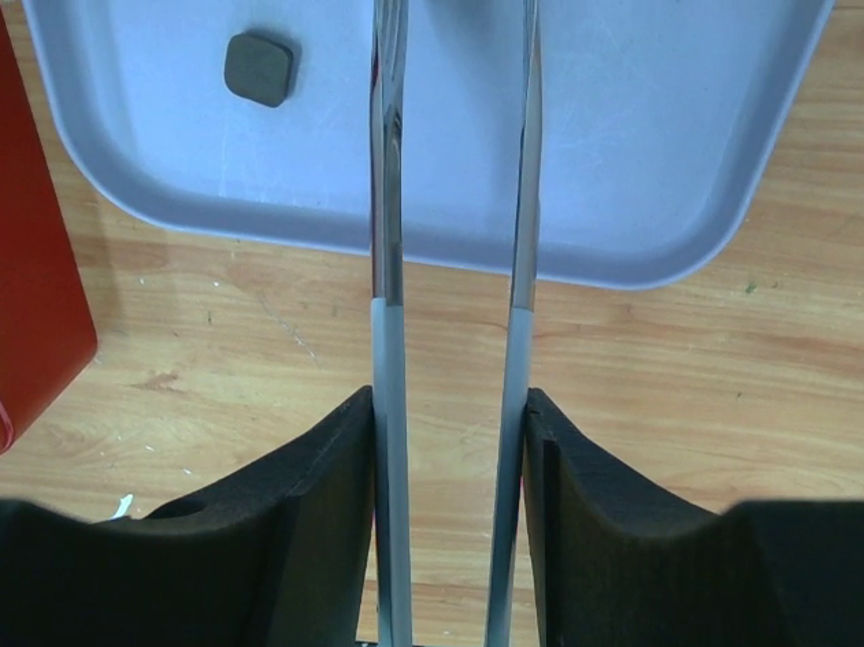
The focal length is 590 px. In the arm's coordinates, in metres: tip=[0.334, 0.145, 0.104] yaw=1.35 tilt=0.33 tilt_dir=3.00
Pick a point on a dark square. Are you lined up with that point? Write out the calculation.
Dark square: pixel (256, 69)
Going straight down, the gripper lands at: (465, 261)
Offset right in the picture ≈ -0.062 m
Offset up in the picture ≈ 0.069 m
Picture right, in the arm's axes = (cos(yaw), sin(yaw)) = (cos(1.35), sin(1.35)) = (0.219, 0.976)
Picture up, in the arm's axes = (-sin(yaw), cos(yaw)) = (-0.976, 0.219)
Move = offset right × picture right + offset up × picture up = -0.062 × (0.219, 0.976) + 0.069 × (-0.976, 0.219) = (-0.081, -0.045) m
Goal = tip + move = (0.334, 0.145) + (-0.081, -0.045) = (0.253, 0.100) m
Distance to move = √((-0.081)² + (-0.045)²) = 0.093 m
Lined up (within 0.02 m)? 0.093 ≥ 0.02, so no
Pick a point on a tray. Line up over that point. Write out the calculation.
Tray: pixel (671, 74)
Going straight down, the gripper lands at: (465, 261)
Offset right in the picture ≈ 0.064 m
Offset up in the picture ≈ 0.068 m
Picture right, in the arm's axes = (cos(yaw), sin(yaw)) = (cos(1.35), sin(1.35)) = (0.219, 0.976)
Picture up, in the arm's axes = (-sin(yaw), cos(yaw)) = (-0.976, 0.219)
Move = offset right × picture right + offset up × picture up = 0.064 × (0.219, 0.976) + 0.068 × (-0.976, 0.219) = (-0.052, 0.077) m
Goal = tip + move = (0.334, 0.145) + (-0.052, 0.077) = (0.282, 0.222) m
Distance to move = √((-0.052)² + 0.077²) = 0.093 m
Lined up before the move (within 0.02 m)? 0.093 ≥ 0.02, so no
